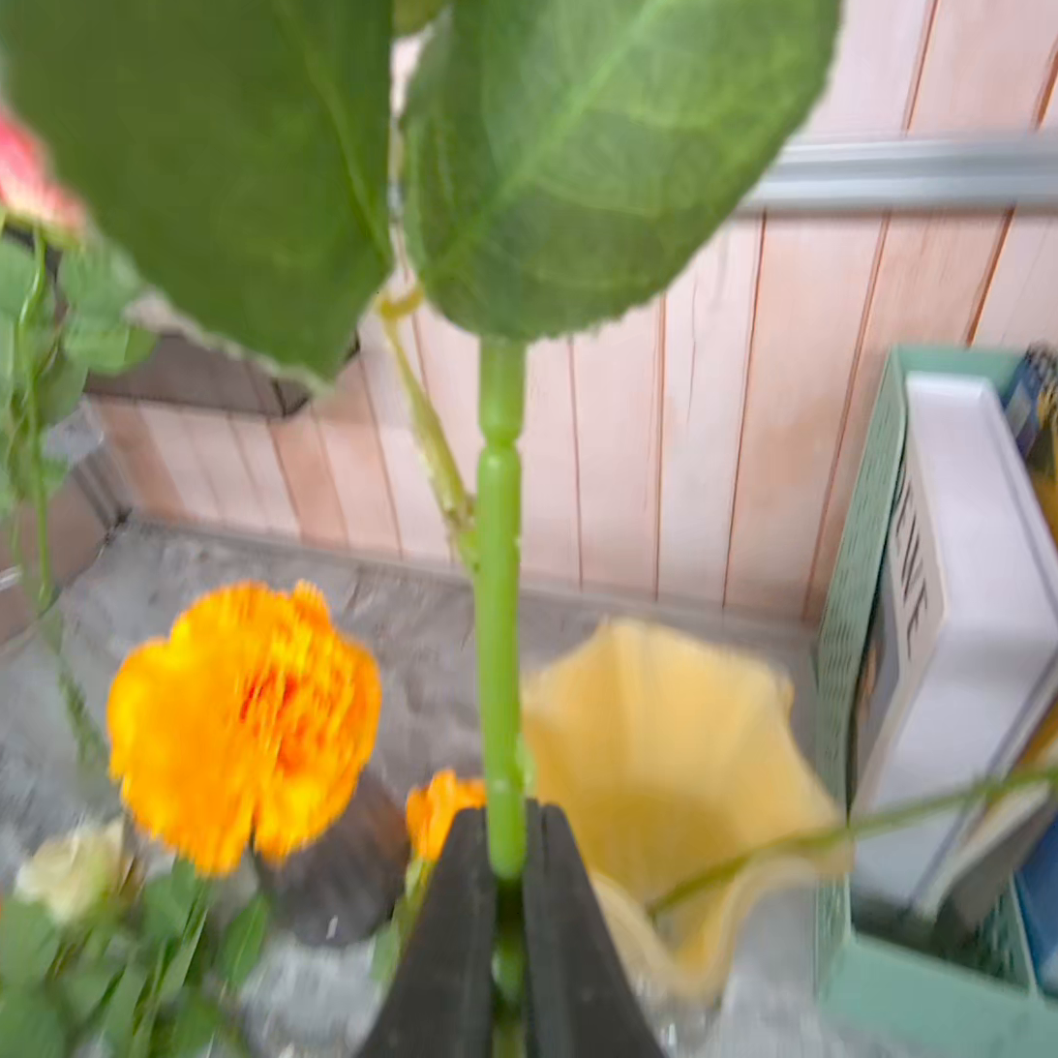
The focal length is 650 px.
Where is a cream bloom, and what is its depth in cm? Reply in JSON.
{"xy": [76, 866], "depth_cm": 45.7}
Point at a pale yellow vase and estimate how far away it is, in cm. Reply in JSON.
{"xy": [677, 773], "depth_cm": 33.4}
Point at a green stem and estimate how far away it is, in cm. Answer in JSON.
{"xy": [502, 353], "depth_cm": 6.8}
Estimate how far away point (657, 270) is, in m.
0.061
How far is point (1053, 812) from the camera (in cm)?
31.2
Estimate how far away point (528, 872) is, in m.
0.075
